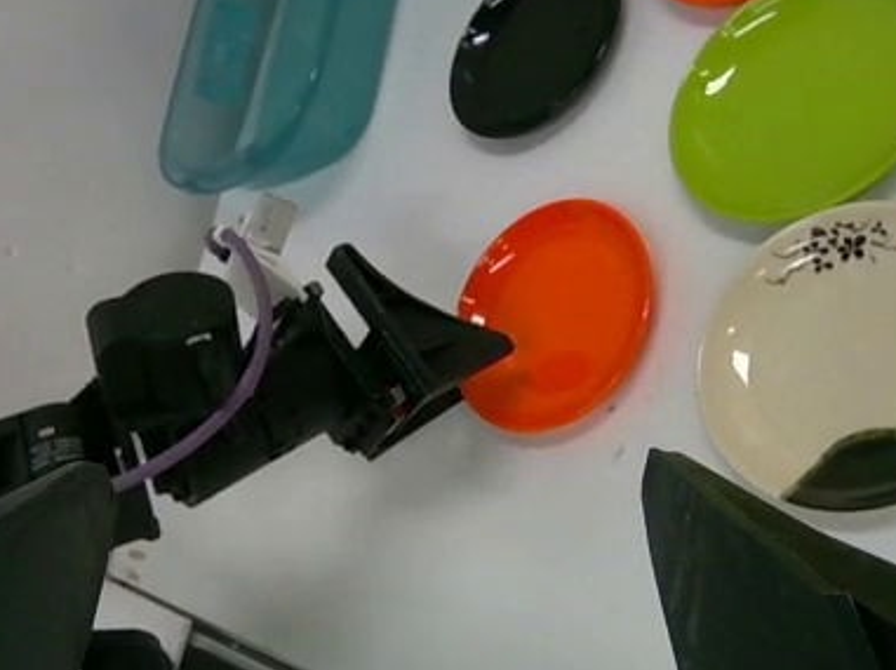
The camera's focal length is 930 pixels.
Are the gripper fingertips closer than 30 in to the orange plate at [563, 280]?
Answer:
Yes.
